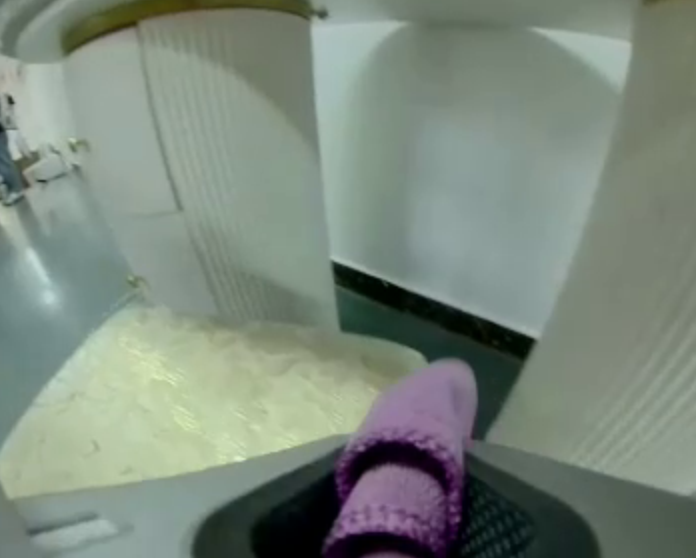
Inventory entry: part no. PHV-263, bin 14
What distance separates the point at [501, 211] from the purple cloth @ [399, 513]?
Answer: approx. 0.643 m
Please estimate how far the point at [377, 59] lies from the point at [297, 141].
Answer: approx. 0.337 m
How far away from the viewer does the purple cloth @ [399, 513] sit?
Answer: approx. 0.060 m
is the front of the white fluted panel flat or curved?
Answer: It looks curved.
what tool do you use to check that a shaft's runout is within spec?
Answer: a dial indicator
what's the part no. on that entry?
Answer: The part number is PHV-263.
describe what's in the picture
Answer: A purple knitted item is at the gripper, in front of a shiny cream patterned surface and white fluted panels, with a white wall behind and part of a person far off to the left.
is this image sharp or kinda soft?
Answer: It's fairly soft, with fine detail blurred.
